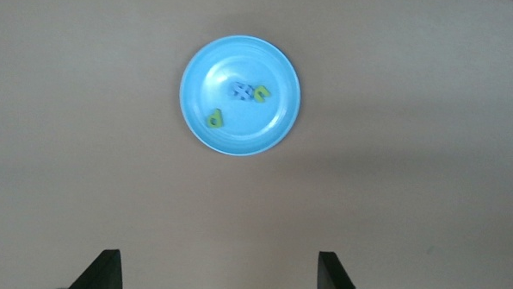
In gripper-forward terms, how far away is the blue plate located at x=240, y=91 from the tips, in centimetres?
42.1

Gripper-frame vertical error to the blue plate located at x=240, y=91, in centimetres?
up 11.7

